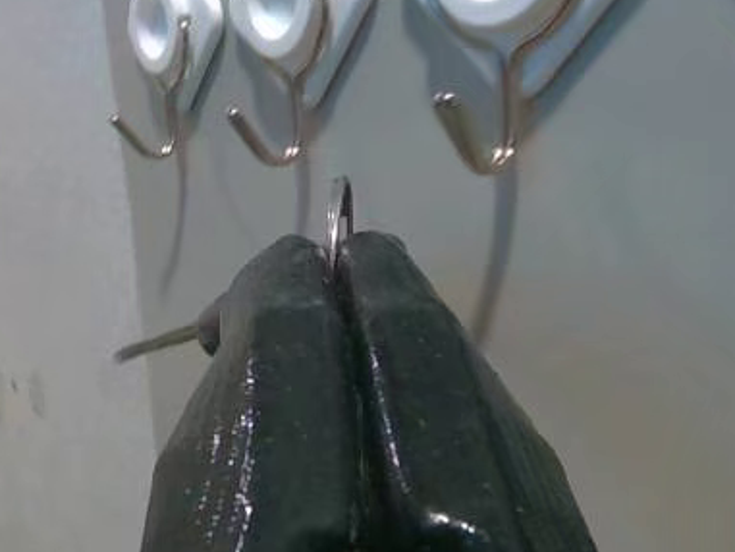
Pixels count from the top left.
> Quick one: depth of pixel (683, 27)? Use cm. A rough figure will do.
12 cm
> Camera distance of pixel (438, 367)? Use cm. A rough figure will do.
7 cm
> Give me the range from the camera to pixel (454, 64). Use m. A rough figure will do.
0.15 m
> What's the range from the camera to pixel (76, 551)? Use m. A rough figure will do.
0.38 m
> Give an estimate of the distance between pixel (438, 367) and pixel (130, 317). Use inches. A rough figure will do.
9 in
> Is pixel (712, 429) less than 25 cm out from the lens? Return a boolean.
true
